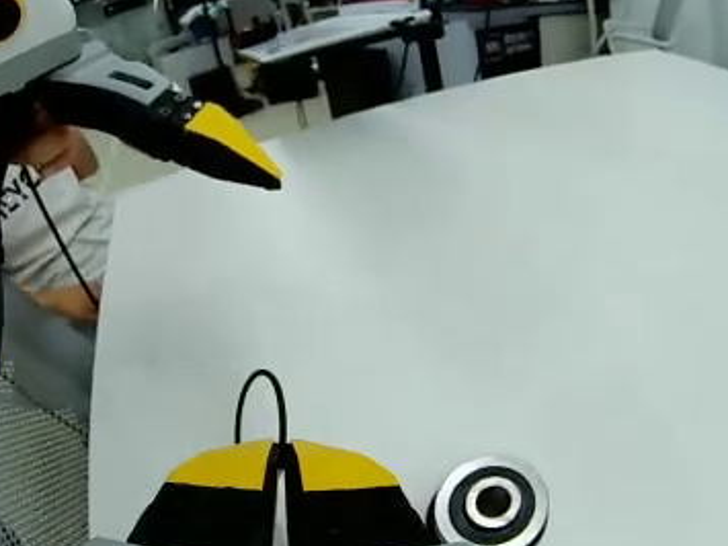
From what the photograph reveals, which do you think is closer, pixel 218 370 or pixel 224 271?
pixel 218 370

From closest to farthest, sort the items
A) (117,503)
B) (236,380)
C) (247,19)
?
(117,503) → (236,380) → (247,19)

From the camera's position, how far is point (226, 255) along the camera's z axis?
1.012ft

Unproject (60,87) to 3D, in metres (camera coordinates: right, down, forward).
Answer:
(-0.137, -0.084, 0.149)

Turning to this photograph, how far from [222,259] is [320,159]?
18.1 cm

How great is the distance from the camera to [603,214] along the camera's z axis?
286 millimetres

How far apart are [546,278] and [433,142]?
235 mm

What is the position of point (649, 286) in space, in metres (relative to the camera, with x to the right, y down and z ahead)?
(0.173, 0.013, 0.221)

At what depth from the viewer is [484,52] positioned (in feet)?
5.467

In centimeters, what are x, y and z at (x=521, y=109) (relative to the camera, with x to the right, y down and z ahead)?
(20.2, -19.2, 48.5)

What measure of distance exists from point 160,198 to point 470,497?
0.414 metres

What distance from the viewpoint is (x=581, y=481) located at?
0.145 m

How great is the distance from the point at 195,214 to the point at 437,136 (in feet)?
0.853

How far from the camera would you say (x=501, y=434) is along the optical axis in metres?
0.171

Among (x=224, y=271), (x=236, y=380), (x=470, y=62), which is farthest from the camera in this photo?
(x=470, y=62)

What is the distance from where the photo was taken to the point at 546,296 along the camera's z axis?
0.761 feet

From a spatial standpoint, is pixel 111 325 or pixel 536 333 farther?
pixel 111 325

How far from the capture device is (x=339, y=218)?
330 millimetres

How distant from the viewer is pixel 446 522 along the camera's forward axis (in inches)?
5.02

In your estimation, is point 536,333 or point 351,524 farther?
point 536,333

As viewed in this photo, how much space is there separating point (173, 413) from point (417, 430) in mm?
118

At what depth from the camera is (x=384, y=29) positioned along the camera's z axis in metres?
0.514

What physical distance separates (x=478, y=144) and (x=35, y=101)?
0.380 m
